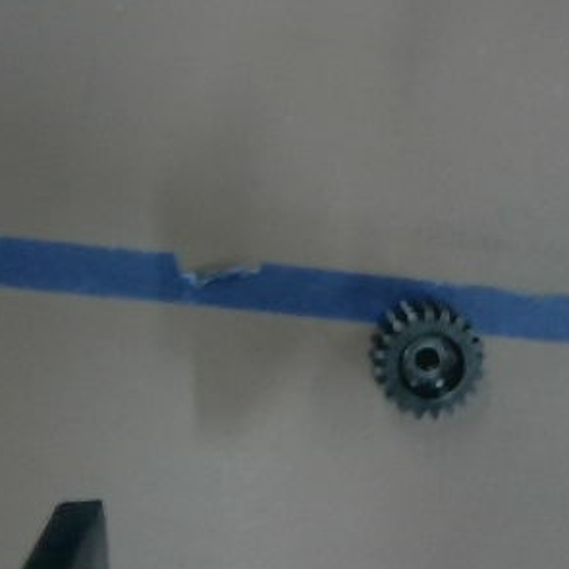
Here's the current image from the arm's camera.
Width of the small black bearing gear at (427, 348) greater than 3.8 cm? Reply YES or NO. NO
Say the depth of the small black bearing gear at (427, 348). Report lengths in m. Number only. 0.176
